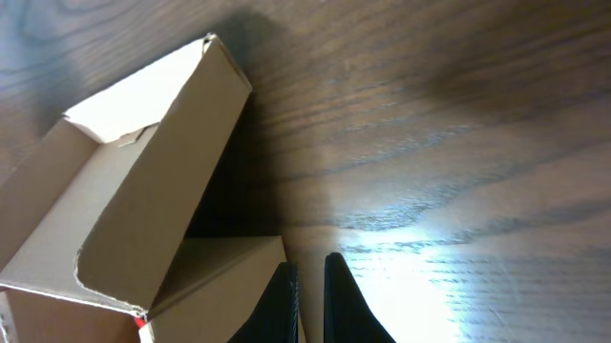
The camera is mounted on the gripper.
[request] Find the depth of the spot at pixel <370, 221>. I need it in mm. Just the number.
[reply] 173
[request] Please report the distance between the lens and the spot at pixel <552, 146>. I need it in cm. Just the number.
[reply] 12.7
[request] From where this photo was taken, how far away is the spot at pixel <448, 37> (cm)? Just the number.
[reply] 13.8
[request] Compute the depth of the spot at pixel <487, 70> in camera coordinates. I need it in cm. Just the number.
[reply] 13.3
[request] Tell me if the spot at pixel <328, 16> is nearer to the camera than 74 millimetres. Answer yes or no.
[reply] No.
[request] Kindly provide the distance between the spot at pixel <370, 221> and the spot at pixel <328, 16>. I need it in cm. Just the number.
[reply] 11.3
